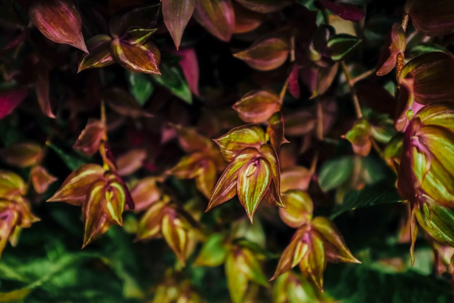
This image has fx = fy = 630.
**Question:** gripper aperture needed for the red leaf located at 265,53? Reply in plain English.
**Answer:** My estimate is 2.1 centimeters.

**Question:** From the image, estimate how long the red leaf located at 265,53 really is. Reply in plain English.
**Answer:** That's around 3.5 centimeters.

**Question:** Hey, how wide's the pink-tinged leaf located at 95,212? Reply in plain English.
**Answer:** Somewhere near 1.6 centimeters.

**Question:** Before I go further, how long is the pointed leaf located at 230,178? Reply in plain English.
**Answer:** I'd guess 4.8 centimeters.

